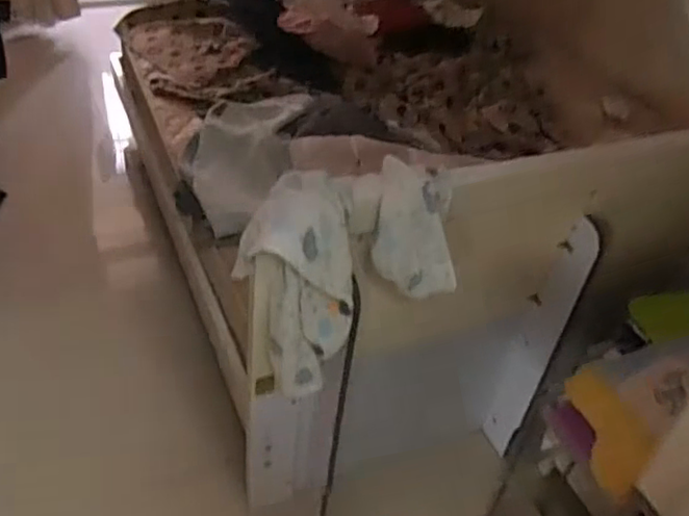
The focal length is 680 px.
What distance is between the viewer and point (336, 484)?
1.67 metres

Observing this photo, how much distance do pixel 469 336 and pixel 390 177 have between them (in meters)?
0.75

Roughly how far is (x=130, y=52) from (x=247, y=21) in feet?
1.50

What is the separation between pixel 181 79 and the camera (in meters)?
2.32

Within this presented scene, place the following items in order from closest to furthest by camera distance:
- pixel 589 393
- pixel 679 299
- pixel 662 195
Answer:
1. pixel 589 393
2. pixel 679 299
3. pixel 662 195

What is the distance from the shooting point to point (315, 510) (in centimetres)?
164.9

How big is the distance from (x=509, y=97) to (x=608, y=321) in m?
0.86

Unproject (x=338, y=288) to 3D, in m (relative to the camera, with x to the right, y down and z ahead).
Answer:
(-0.009, 0.049, 1.070)

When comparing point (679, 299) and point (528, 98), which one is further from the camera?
point (528, 98)

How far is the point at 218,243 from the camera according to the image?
1.74 metres

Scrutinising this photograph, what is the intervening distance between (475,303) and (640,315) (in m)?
0.39

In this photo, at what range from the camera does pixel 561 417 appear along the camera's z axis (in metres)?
1.24

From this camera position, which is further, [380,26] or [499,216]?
[380,26]

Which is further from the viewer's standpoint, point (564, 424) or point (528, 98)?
point (528, 98)

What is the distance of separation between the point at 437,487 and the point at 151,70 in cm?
171.2

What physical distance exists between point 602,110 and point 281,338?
71.94 inches

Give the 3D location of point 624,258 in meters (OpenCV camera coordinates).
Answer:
(0.755, 0.001, 1.817)

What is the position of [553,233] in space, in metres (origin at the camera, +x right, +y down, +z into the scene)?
(0.453, -0.053, 1.465)

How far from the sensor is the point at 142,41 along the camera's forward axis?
2.54 metres

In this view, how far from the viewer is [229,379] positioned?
178.8 cm

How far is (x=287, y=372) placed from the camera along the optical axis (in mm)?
1212

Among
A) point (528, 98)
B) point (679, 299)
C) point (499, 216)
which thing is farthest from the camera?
point (528, 98)

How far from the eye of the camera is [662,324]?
1352 millimetres
